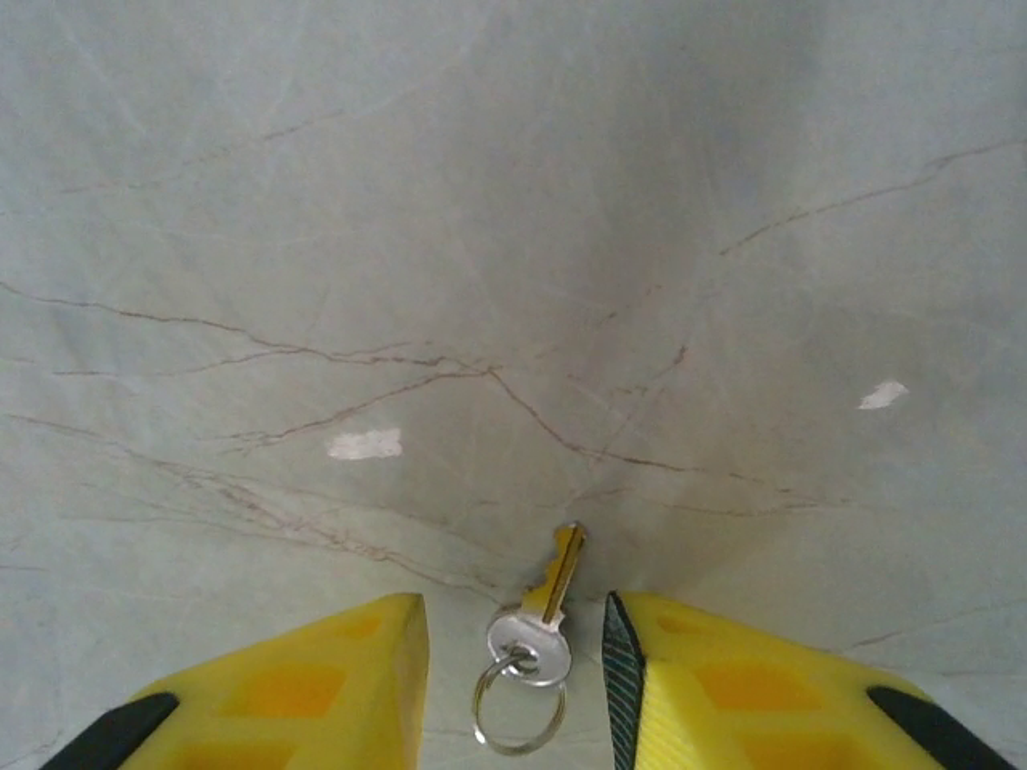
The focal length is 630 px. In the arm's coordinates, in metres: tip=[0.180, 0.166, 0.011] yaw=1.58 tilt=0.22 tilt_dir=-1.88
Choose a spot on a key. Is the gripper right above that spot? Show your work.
Key: at (544, 616)
Going straight down, the gripper lands at: (519, 611)
Offset right in the picture ~ 0.004 m
Offset up in the picture ~ 0.000 m
Picture right, in the arm's axes = (cos(yaw), sin(yaw)) = (cos(1.58), sin(1.58)) = (-0.009, 1.000)
Picture up, in the arm's axes = (-sin(yaw), cos(yaw)) = (-1.000, -0.009)
Move = offset right * picture right + offset up * picture up = 0.004 * (-0.009, 1.000) + 0.000 * (-1.000, -0.009) = (0.000, 0.004) m
New position = tip + move = (0.180, 0.166) + (0.000, 0.004) = (0.180, 0.170) m
Length of the move = sqrt(0.000**2 + 0.004**2) = 0.004 m
Lined up (within 0.02 m)? 0.004 < 0.02, so yes
